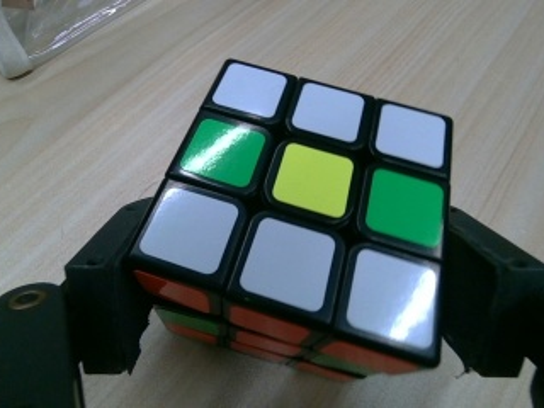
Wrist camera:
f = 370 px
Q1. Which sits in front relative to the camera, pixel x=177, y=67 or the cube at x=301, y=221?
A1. The cube at x=301, y=221

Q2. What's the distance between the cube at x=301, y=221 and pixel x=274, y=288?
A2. 0.5 inches

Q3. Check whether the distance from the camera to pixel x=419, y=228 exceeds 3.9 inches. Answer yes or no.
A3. No

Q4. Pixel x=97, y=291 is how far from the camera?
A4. 2.4 inches

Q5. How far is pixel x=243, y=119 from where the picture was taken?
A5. 2.8 inches

